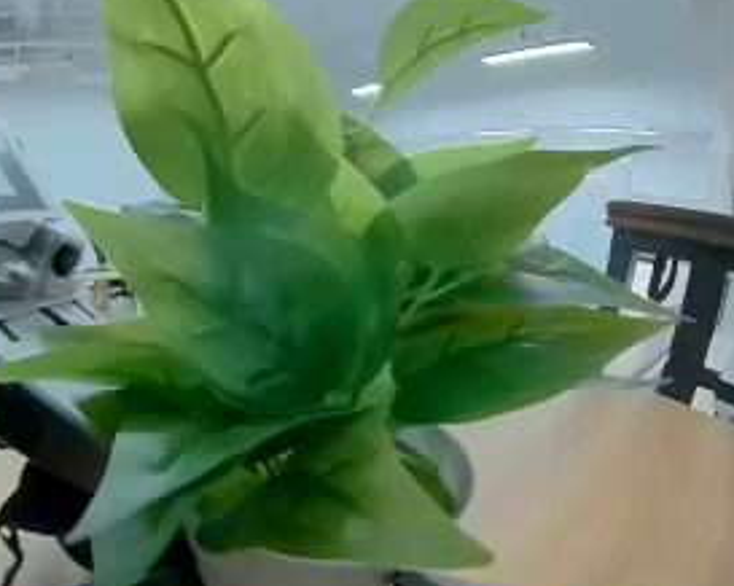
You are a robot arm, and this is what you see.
1. Depth reading at pixel (563, 124) (feet)?
about 14.8 feet
2. What depth would a depth sensor at the camera report for pixel (82, 49) (feet)?
about 11.2 feet
3. between pixel (318, 49) and pixel (587, 399) which is further from camera
pixel (318, 49)
4. What's the depth to pixel (560, 95) (feet)?
about 14.7 feet
5. Which has more distance from the camera: pixel (490, 108) or pixel (520, 509)?
pixel (490, 108)
6. Between pixel (490, 108) and pixel (560, 95), how far is it (feet)?
about 2.7 feet
